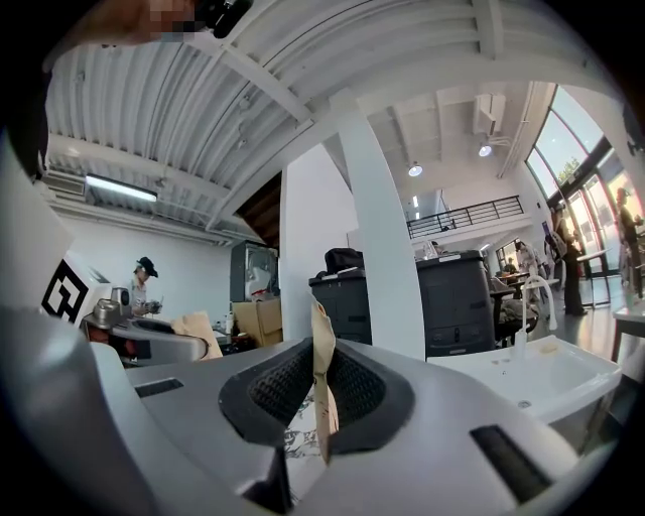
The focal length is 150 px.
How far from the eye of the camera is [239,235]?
2912 mm

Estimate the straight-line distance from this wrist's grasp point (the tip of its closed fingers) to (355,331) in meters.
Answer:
0.95

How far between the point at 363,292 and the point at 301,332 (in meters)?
0.67

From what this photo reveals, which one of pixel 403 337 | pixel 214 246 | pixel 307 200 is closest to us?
pixel 403 337

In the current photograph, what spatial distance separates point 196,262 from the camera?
267.3 centimetres

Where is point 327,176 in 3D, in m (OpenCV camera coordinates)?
(0.057, -1.393, 2.316)

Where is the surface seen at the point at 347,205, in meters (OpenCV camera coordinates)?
(0.450, -1.075, 2.784)

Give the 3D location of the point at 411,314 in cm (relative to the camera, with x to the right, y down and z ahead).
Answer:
(32.7, 19.9, 50.2)

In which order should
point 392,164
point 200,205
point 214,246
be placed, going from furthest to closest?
point 392,164 > point 214,246 > point 200,205

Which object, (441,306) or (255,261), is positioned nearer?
(441,306)

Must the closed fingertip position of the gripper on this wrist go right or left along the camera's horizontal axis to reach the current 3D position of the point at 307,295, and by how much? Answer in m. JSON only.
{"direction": "left", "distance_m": 0.140}

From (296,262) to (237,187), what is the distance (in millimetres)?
1410

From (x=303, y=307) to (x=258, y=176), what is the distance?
1.61m

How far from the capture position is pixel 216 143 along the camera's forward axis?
1265 mm

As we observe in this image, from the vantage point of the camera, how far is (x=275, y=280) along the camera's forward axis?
2147 mm

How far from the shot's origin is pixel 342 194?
2.71m

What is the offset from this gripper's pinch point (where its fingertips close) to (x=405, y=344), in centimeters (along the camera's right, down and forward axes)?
(31.7, 26.1, 38.8)

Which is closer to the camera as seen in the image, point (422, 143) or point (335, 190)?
point (335, 190)

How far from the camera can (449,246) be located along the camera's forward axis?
14.668ft

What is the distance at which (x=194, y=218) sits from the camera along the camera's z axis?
2517mm

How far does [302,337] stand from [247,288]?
3.322 feet

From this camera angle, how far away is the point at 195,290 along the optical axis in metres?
2.54

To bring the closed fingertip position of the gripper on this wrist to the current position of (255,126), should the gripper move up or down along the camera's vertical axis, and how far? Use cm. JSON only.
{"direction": "up", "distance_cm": 146.1}

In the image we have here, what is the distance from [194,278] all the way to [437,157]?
28.063ft

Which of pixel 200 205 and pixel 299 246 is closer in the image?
pixel 299 246

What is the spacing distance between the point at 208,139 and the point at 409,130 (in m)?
5.51

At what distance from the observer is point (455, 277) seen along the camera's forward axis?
28.11 inches
